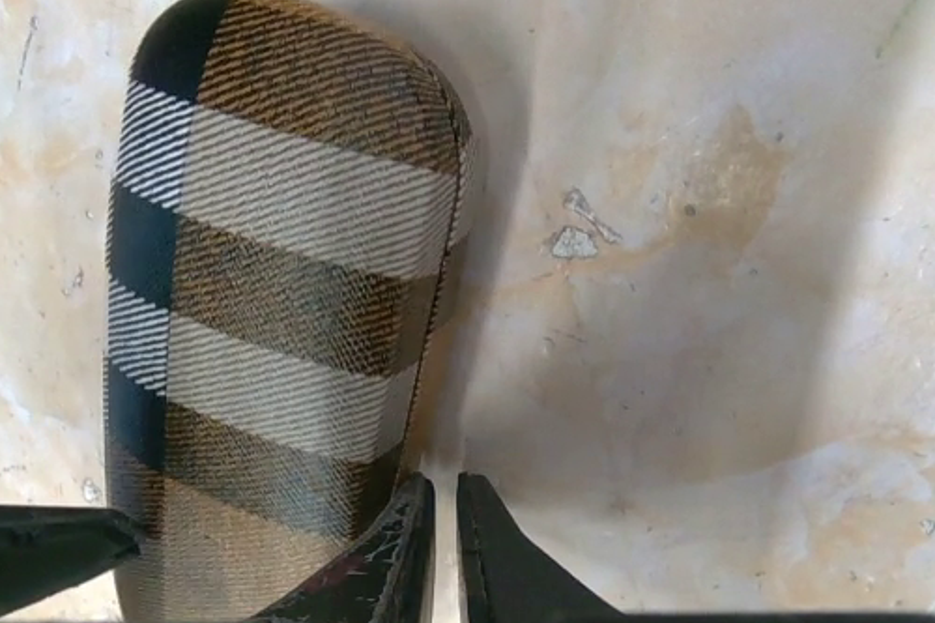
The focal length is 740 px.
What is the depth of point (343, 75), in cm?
10.3
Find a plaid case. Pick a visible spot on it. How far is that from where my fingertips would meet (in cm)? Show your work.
Where the fingertips would meet: pixel (448, 487), depth ≈ 14.9 cm
Plaid case: pixel (294, 174), depth ≈ 10.7 cm
Forward = object depth − fingertip depth = 10.7 − 14.9 = -4.2 cm
Right of the fingertips ≈ -2.2 cm
Down from the fingertips ≈ -5.1 cm
Total distance = √(forward² + right² + down²) = √((-4.2)² + (-2.2)² + (-5.1)²) = 7.0 cm
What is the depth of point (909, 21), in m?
0.10
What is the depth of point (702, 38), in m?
0.11
